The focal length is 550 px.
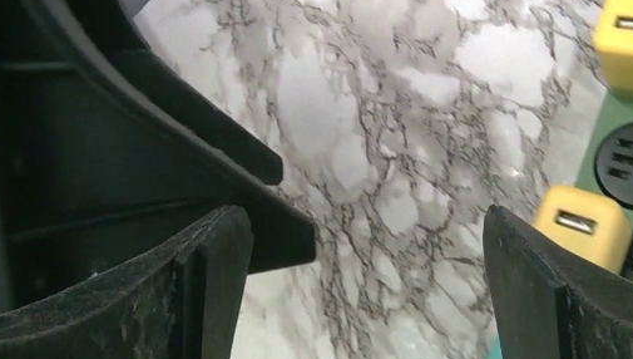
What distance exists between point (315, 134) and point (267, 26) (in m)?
0.097

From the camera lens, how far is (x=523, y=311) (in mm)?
103

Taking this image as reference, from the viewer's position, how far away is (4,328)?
7.7cm

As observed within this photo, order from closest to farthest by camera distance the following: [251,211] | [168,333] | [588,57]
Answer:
[168,333], [251,211], [588,57]

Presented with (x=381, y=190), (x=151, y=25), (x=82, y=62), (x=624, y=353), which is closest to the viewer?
(x=624, y=353)

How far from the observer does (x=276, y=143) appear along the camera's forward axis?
1.145 feet

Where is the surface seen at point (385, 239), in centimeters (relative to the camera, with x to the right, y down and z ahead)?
(3.7, 3.2, 29.0)

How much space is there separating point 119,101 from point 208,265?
50 millimetres

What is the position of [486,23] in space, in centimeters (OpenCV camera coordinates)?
(9.3, -8.6, 28.6)

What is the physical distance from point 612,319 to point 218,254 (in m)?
0.083

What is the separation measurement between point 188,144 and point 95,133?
22 mm

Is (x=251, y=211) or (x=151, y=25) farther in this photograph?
(x=151, y=25)

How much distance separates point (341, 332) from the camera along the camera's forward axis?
0.961ft

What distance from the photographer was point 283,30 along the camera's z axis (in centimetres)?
36.9

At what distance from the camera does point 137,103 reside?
141mm

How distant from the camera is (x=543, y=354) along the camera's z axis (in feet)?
0.296

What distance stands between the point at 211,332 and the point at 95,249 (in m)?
0.048

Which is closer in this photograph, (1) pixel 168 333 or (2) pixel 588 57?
(1) pixel 168 333

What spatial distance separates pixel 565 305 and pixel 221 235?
0.254 ft

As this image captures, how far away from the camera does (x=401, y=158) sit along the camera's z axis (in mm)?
296

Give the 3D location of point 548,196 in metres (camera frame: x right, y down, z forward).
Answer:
(0.077, 0.006, 0.174)

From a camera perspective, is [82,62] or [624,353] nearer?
[624,353]

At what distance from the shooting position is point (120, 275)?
0.336ft
